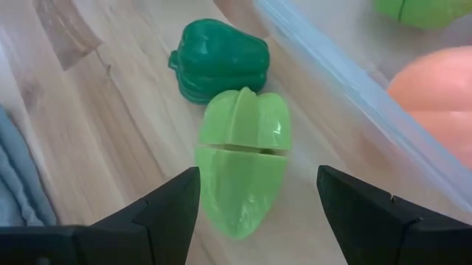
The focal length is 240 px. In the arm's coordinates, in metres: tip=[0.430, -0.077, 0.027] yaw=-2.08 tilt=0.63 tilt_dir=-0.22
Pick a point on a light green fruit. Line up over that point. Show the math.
Light green fruit: pixel (243, 165)
Going straight down, the gripper lands at: (261, 174)
Offset right in the image ~ -0.008 m
Offset up in the image ~ 0.004 m
Image right, in the arm's axes = (cos(yaw), sin(yaw)) = (cos(-2.08), sin(-2.08)) = (-0.487, -0.873)
Image up, in the arm's axes = (-sin(yaw), cos(yaw)) = (0.873, -0.487)
Move = offset right * image right + offset up * image up = -0.008 * (-0.487, -0.873) + 0.004 * (0.873, -0.487) = (0.007, 0.005) m
New position = tip + move = (0.430, -0.077) + (0.007, 0.005) = (0.437, -0.072) m
Length of the move = sqrt(0.007**2 + 0.005**2) = 0.009 m
Lined up to begin with (within 0.02 m)? 0.009 < 0.02, so yes
